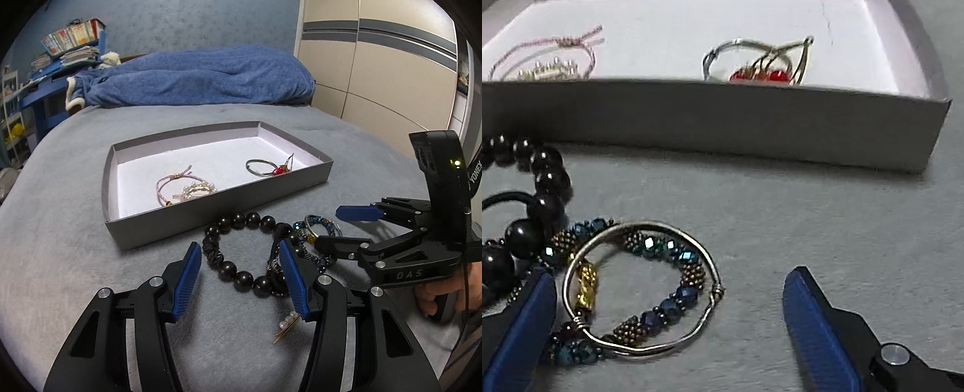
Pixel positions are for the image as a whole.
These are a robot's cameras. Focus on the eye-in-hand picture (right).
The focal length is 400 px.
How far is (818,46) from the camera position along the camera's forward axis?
0.220 metres

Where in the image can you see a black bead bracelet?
(502, 219)

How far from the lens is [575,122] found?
6.36 inches

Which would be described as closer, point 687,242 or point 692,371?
point 692,371

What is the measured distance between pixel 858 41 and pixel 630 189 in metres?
0.165

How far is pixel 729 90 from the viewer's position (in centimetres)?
13.9

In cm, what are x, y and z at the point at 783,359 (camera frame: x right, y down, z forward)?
(1.9, 4.8, 11.1)

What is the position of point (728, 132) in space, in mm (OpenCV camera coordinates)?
(2, -24, 155)

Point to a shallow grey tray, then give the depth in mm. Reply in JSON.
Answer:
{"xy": [672, 120], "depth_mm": 153}

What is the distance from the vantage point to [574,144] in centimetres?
17.4

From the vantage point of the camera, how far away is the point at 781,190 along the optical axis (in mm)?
154

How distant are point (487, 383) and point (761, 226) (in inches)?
4.04

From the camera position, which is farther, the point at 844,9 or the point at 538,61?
the point at 844,9

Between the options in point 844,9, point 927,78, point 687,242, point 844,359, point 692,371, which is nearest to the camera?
point 844,359

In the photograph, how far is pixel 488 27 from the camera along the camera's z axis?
0.844ft

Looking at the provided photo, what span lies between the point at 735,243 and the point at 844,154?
2.22 inches

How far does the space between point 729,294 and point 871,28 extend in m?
0.201

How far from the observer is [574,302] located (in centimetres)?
12.3

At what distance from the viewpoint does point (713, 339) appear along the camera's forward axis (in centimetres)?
11.6
